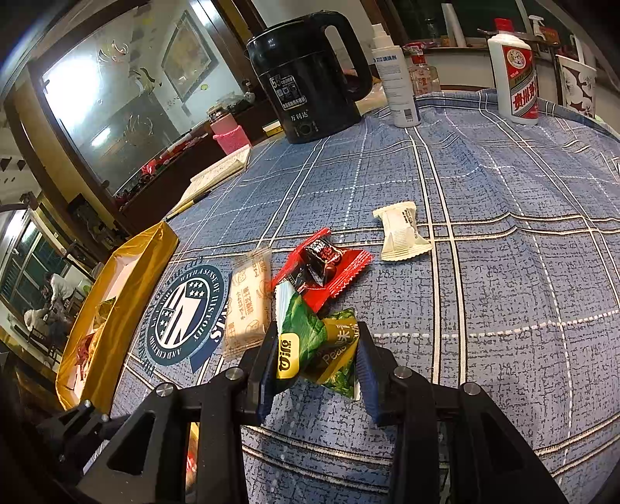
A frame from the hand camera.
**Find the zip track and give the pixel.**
not in this picture

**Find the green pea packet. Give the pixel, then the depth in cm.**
<314, 341>, 9.6 cm

